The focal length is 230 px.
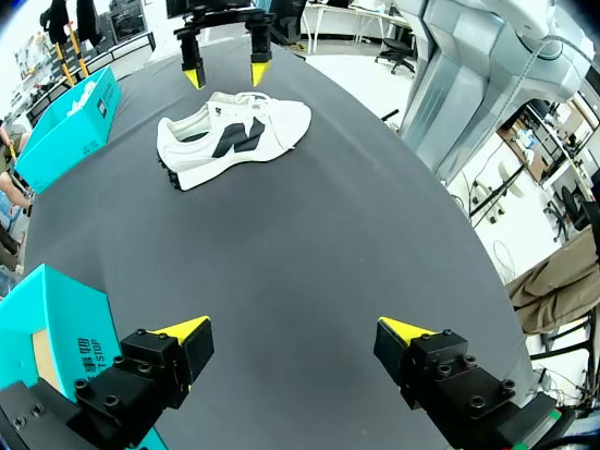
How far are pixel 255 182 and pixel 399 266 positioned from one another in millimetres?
267

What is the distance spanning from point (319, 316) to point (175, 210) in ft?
0.90

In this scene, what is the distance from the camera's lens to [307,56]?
7.820 feet

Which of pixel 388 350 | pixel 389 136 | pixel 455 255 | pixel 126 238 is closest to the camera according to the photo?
pixel 388 350

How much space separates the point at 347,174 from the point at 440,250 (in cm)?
21.2

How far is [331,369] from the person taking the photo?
0.817ft

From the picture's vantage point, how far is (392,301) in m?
0.30

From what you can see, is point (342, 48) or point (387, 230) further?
point (342, 48)

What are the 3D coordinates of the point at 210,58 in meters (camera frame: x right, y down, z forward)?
(-0.334, -0.641, 0.658)

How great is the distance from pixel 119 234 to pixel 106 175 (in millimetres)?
179

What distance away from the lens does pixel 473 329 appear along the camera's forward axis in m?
0.28

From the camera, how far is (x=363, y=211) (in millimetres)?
364

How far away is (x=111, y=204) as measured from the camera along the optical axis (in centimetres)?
33.2

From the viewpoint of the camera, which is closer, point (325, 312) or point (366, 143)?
point (325, 312)

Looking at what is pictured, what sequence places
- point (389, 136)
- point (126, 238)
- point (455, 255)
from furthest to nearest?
point (389, 136), point (455, 255), point (126, 238)

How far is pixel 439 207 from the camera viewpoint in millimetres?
387

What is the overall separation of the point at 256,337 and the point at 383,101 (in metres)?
2.34

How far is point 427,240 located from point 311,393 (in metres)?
0.30

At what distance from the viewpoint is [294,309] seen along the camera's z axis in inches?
11.16

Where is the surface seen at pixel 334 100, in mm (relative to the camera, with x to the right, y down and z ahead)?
(89, -317, 522)

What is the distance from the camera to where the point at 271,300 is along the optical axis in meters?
0.29

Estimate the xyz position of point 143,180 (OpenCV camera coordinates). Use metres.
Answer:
(-0.301, -0.089, 0.363)

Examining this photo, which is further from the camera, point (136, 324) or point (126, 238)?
point (126, 238)
